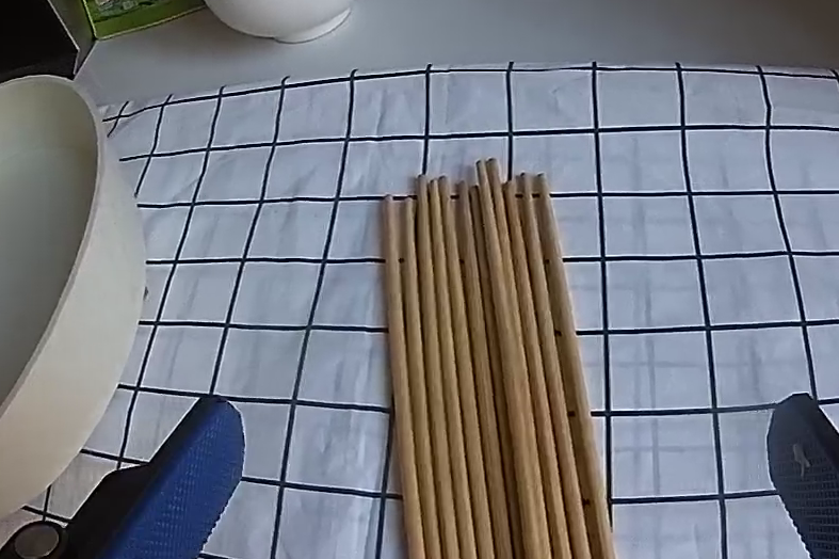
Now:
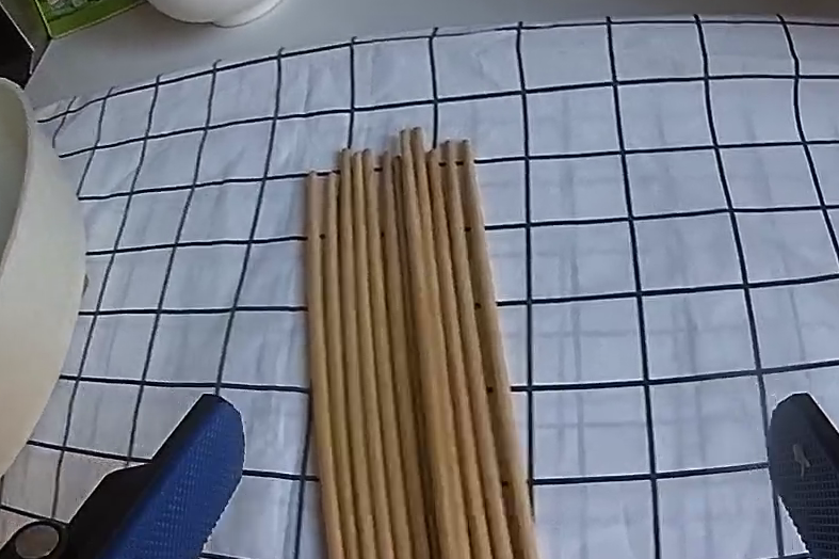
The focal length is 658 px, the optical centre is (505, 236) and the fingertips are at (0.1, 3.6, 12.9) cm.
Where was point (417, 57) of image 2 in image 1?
[493, 89]
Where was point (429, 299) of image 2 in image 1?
[510, 325]
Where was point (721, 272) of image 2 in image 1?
[781, 310]
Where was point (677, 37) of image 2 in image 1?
[741, 87]
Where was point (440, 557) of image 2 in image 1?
out of view
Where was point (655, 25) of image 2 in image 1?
[721, 73]
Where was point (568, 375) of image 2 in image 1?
[643, 402]
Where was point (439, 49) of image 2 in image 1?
[516, 84]
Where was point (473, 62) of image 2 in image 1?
[549, 98]
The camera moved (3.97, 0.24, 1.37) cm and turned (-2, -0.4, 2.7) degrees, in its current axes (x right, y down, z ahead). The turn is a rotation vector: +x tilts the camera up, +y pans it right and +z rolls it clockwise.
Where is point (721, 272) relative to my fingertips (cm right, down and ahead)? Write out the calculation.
Match in image 1: (781, 310)
Lens distortion: too large to triangulate
Depth ≈ 27.7 cm
Right of the camera ≈ 9.4 cm
Down from the camera ≈ 1.6 cm
Offset = (right, down, depth) − fingertips = (9.4, 1.6, 27.7) − (0.1, 3.6, 12.9) = (9.3, -2.0, 14.8) cm
If I closed now, would that point be between the fingertips? no
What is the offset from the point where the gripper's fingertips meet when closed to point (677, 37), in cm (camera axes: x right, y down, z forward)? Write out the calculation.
Match in image 1: (741, 87)
Lens distortion: too large to triangulate
Depth ≈ 31.8 cm
Right of the camera ≈ 8.8 cm
Down from the camera ≈ -10.2 cm
Offset = (right, down, depth) − fingertips = (8.8, -10.2, 31.8) − (0.1, 3.6, 12.9) = (8.7, -13.8, 18.9) cm
If I closed now, would that point be between the fingertips? no
